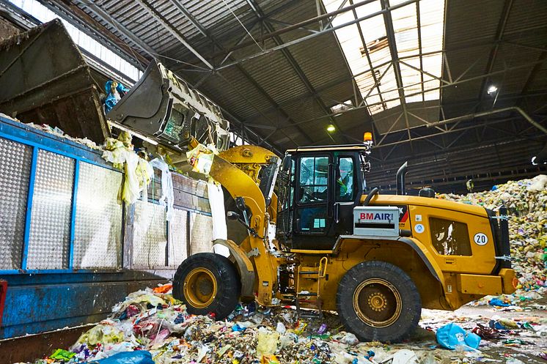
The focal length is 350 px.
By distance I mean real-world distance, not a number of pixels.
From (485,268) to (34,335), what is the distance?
4.73 metres

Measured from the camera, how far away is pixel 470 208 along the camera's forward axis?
13.1 feet

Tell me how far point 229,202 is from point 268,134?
507cm

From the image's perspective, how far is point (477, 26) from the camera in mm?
8758

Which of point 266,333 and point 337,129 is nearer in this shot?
point 266,333

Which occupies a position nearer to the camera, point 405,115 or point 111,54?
point 111,54

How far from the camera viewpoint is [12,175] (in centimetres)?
349

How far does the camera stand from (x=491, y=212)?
406 cm

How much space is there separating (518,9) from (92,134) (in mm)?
9700

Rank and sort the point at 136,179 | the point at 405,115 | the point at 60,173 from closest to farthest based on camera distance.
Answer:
the point at 60,173, the point at 136,179, the point at 405,115

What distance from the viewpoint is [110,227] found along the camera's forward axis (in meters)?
4.57

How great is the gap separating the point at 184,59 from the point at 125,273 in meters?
4.97

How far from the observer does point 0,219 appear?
330 cm

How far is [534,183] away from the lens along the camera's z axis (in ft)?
30.7

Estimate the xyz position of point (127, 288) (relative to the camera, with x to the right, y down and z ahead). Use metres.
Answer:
(-1.97, 1.45, 4.70)

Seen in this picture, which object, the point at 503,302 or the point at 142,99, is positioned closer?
the point at 142,99

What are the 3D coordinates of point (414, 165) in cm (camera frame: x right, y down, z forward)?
(652, -78, 1606)

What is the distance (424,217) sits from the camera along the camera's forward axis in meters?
3.94

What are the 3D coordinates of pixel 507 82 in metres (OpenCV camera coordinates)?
(7.93, -3.38, 11.78)

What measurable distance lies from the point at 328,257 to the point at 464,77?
9869 millimetres

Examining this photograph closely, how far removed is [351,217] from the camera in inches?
161

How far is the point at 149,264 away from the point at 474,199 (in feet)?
32.6

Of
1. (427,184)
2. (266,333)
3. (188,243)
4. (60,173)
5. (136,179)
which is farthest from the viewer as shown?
(427,184)
